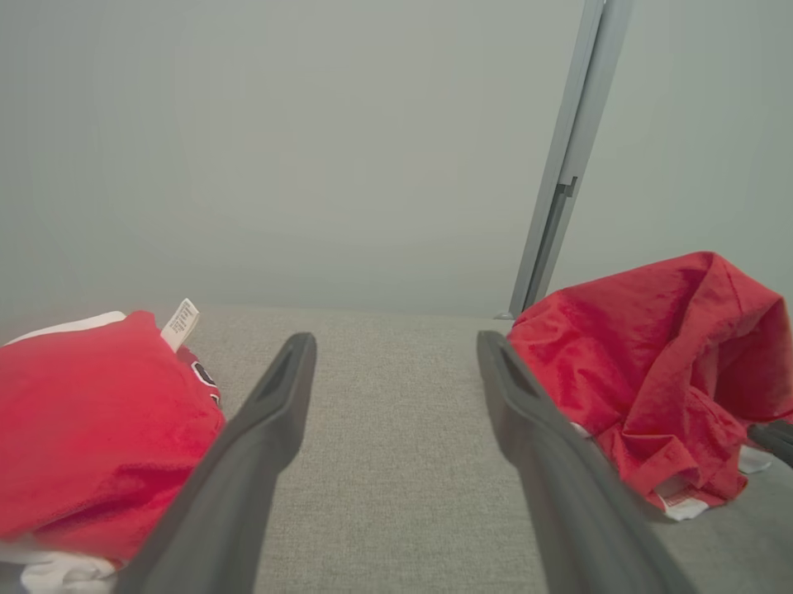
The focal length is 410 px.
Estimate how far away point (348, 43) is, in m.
0.550
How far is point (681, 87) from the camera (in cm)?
62.3
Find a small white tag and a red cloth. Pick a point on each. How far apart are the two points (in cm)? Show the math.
Small white tag: pixel (181, 324), depth ~ 26.3 cm
Red cloth: pixel (654, 345), depth ~ 27.6 cm
Difference in the image plane ~ 31.9 cm
Depth difference = 27.6 - 26.3 = 1.3 cm
Distance = sqrt(difference in the image plane**2 + depth difference**2) = sqrt(31.9**2 + 1.3**2) = 31.9 cm
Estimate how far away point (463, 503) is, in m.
0.229
